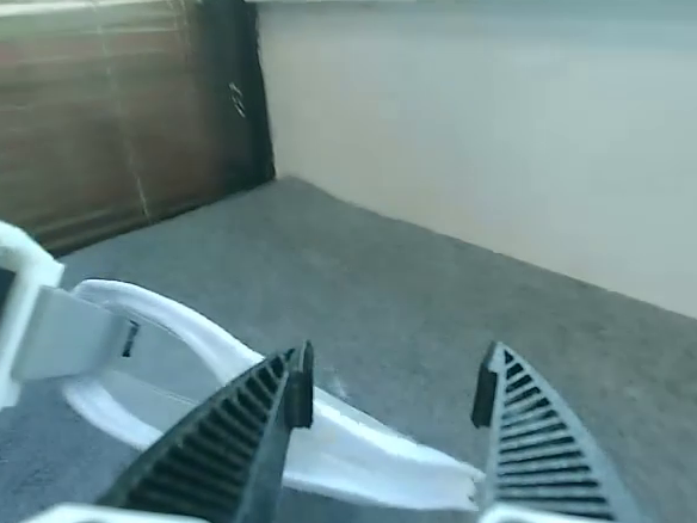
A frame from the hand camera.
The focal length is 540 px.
[request] Which lies at the greater depth: the spot at pixel (516,118) or the spot at pixel (605,377)?
[reply] the spot at pixel (516,118)
[request] Determine whether the spot at pixel (189,140) is positioned at a distance of less than 100 cm from the camera. Yes or no?
[reply] yes
[request] Identify the one closer to the camera: the spot at pixel (579,494) or the spot at pixel (628,238).
[reply] the spot at pixel (579,494)
[request] the depth at the spot at pixel (530,294)?
[reply] 47.2 cm
[request] Give me the range from the camera to the spot at pixel (353,210).
[reply] 64.6 cm
[request] Report the point-to-point distance between the spot at pixel (516,118) and the spot at pixel (579,494).
[reply] 42.5 cm
[request] what is distance between the spot at pixel (353,210) and the spot at pixel (189,140)
[reply] 22.2 cm
